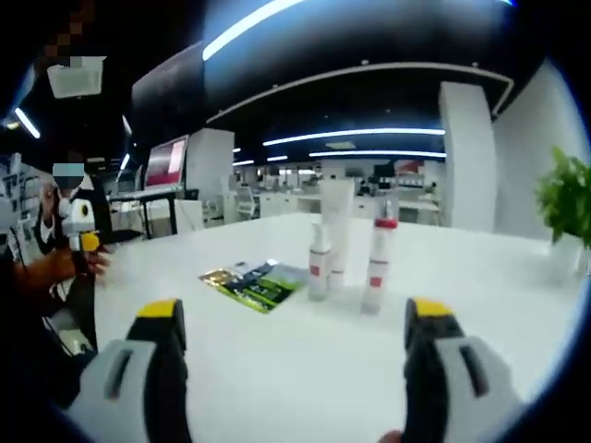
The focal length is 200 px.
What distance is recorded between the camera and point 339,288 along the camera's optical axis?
322mm

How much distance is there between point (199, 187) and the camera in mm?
4477

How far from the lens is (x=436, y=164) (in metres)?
3.93

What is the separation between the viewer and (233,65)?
2.12m

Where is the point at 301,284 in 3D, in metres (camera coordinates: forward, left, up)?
(0.333, -0.012, -0.119)

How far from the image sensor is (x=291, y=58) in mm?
2018

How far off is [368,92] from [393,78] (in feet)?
2.13

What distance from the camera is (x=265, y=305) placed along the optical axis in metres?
0.27

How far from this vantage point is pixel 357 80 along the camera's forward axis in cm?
243.3

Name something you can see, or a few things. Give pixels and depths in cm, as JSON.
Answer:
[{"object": "white table", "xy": [277, 370], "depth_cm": 15.3}]

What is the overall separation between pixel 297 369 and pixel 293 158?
17.986ft

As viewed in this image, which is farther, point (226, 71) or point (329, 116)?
point (329, 116)

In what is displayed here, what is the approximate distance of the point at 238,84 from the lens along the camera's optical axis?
2680mm

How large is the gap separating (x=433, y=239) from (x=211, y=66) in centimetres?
329.5

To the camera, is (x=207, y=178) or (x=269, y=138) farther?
(x=269, y=138)

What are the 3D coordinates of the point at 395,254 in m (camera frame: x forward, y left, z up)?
(0.486, -0.284, -0.101)

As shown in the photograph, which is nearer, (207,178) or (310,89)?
(310,89)

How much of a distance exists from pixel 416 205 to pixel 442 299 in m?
2.34
